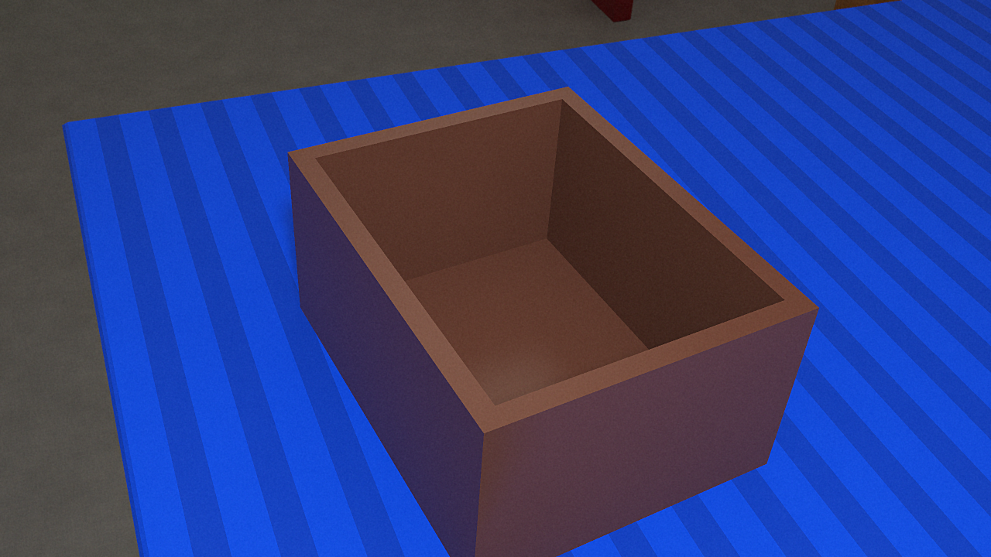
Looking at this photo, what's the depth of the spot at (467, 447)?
Around 19.8cm.
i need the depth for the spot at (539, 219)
It's about 30.3cm away.
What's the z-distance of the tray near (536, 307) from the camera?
Close to 28.6cm.
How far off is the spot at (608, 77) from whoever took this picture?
Close to 39.1cm.
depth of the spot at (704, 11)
That's 231.8cm.
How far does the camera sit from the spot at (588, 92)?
Close to 38.2cm.
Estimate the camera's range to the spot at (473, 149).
Depth: 27.5cm.
